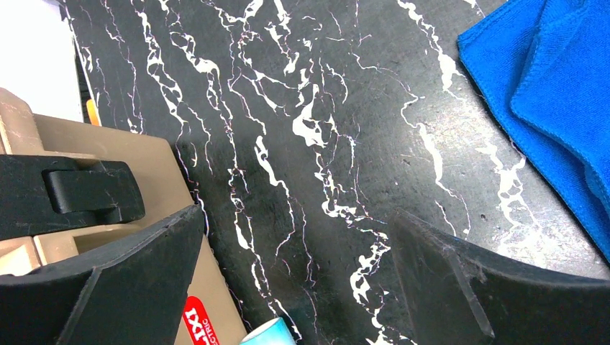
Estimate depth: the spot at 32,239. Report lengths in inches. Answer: 6.6 inches
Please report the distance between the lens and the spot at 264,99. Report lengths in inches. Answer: 12.1 inches
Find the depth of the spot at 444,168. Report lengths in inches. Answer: 9.6 inches
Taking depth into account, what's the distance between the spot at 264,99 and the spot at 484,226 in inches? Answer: 8.7 inches
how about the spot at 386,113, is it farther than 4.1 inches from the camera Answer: Yes
